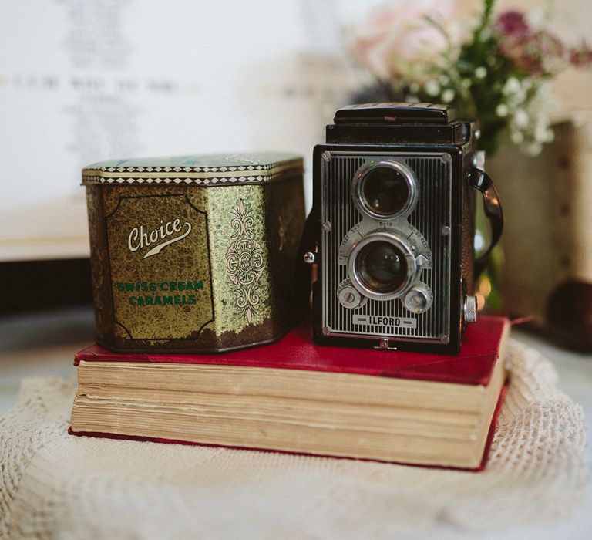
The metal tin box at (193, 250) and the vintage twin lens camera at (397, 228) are 10.4 cm apart.
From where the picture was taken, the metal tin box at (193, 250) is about 52.6 cm away.
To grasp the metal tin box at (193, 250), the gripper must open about 11.4 cm.
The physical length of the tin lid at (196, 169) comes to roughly 11.2 cm.
